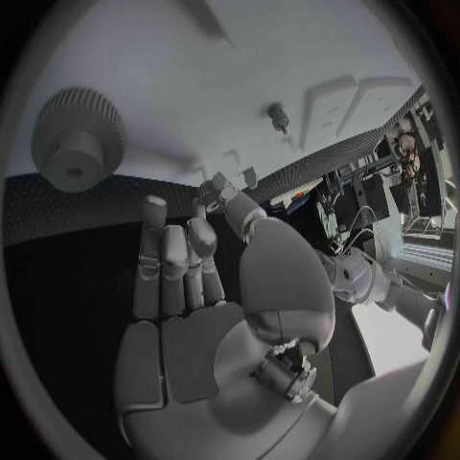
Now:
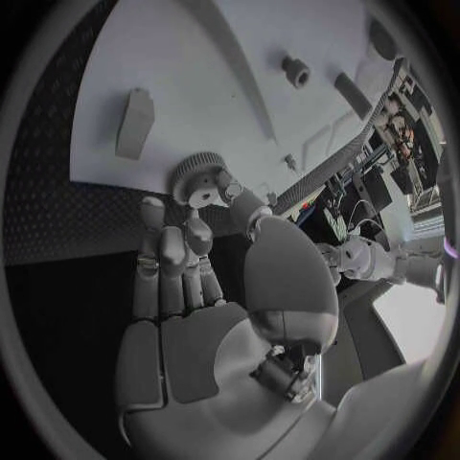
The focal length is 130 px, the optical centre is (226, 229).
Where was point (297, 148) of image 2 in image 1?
[293, 96]
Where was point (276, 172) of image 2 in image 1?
[253, 135]
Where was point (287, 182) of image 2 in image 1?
[275, 159]
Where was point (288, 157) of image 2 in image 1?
[275, 108]
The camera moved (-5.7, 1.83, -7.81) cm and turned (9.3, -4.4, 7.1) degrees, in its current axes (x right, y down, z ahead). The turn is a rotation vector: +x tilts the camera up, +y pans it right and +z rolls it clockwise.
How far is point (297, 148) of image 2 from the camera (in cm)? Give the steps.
Same point in image 1: (293, 96)
Lens distortion: too large to triangulate
Depth by eye ≈ 16.3 cm
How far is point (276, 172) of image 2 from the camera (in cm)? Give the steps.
Same point in image 1: (253, 135)
Lens distortion: too large to triangulate
Depth by eye ≈ 20.4 cm
